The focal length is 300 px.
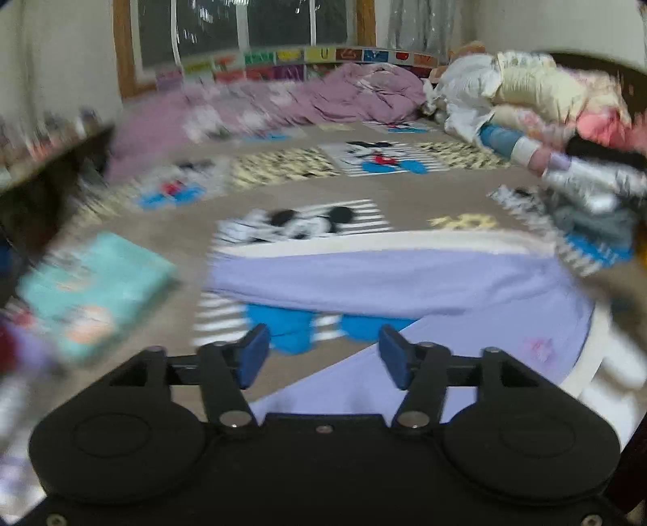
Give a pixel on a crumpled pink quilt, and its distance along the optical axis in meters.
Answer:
(324, 97), 1.293 meters

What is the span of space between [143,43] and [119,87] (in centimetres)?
29.8

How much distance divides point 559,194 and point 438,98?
87.9cm

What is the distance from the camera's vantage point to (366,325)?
303 mm

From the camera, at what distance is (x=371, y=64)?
1.33 meters

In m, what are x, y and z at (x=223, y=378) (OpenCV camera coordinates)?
(-0.028, 0.033, 0.077)

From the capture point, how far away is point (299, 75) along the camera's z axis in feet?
4.57

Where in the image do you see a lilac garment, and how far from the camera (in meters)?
(388, 279), 0.358 meters

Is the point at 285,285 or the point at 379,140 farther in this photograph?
the point at 379,140

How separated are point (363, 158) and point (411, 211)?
29.0 centimetres

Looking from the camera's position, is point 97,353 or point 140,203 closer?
point 97,353

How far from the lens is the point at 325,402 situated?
234mm

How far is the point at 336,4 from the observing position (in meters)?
1.29

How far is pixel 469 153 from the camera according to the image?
77.0 centimetres

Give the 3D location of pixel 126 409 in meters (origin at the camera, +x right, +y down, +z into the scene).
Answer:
(-0.047, 0.035, 0.053)

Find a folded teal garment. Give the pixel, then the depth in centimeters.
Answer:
(93, 291), 30.0 centimeters

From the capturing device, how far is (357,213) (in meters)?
0.49

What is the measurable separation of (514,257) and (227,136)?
1.02 meters

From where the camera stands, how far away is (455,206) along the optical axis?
20.00 inches

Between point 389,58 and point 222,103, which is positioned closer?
point 222,103
